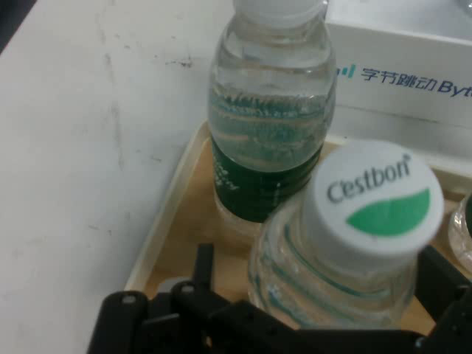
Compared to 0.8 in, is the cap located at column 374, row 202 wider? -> yep
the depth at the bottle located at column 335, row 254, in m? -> 0.112 m
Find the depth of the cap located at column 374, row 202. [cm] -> 10.8 cm
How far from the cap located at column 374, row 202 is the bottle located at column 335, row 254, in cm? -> 1.6 cm
